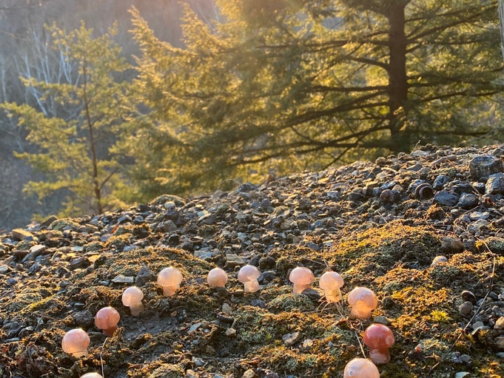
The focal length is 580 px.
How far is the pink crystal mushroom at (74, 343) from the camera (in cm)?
42.8
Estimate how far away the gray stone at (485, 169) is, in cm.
60.6
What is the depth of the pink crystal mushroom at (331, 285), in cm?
46.0
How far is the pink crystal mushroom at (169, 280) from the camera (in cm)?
49.6
